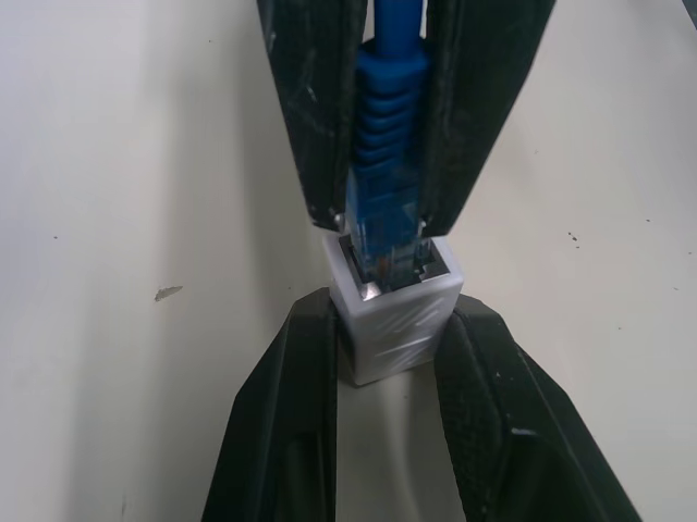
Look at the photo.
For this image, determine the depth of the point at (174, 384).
9.5 cm
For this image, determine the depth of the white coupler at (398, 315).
7.5 cm
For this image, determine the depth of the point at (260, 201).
11.7 cm
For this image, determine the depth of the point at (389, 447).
8.8 cm
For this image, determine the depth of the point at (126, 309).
10.3 cm
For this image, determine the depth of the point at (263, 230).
11.3 cm
